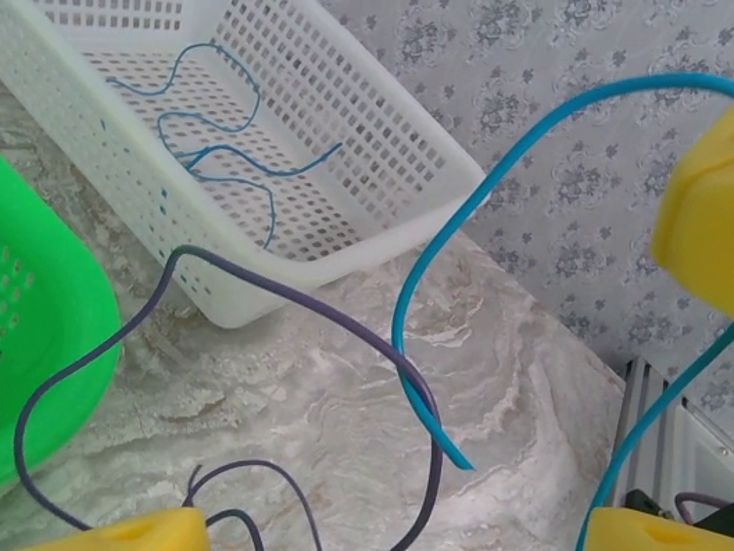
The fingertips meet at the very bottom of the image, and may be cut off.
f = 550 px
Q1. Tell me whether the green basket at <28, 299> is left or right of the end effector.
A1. Hmm, left.

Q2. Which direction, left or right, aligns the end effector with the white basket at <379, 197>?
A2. Should be left.

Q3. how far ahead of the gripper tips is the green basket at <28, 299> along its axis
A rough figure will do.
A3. Around 13 centimetres to go.

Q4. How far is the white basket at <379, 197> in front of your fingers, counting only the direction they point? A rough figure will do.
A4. 41 centimetres from the fingertips.

